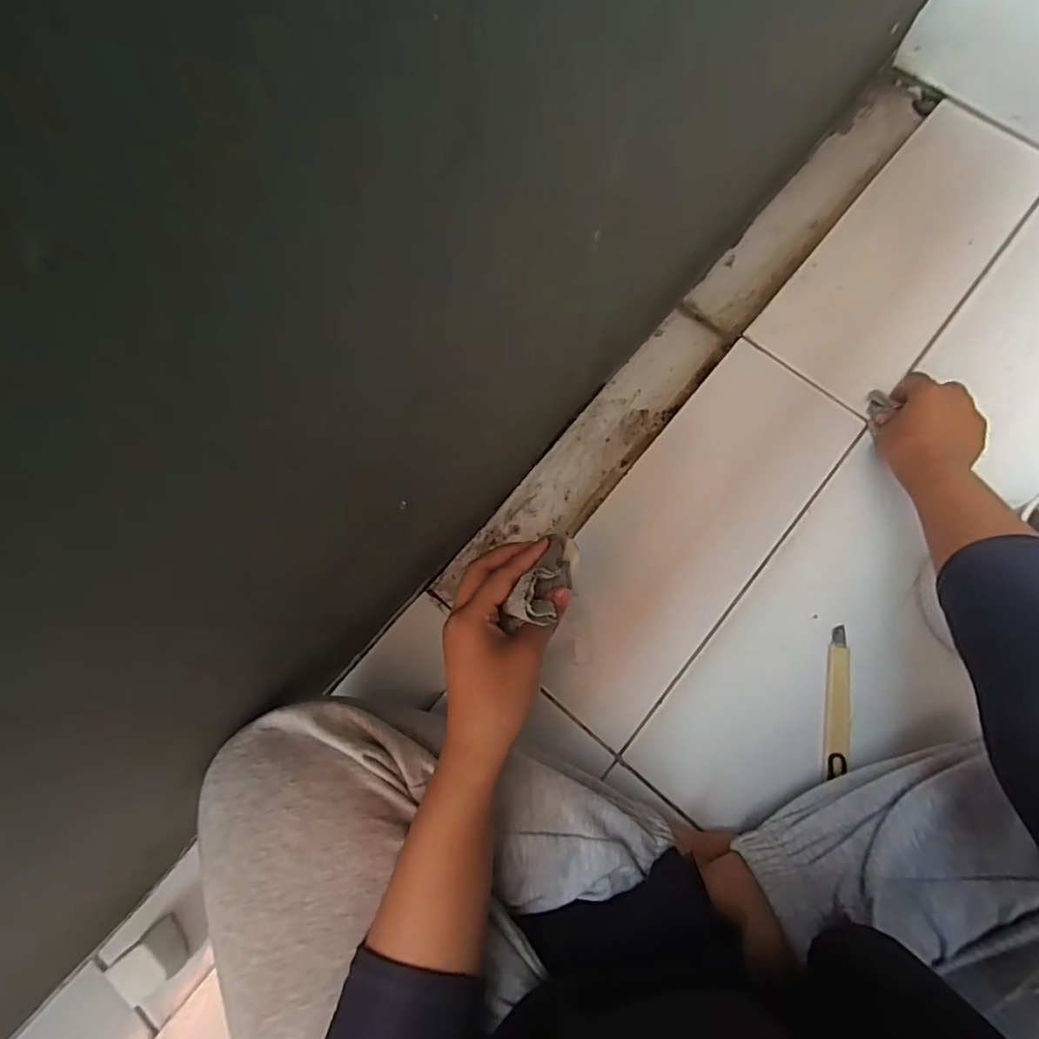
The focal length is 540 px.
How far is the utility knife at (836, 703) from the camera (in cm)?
46.4
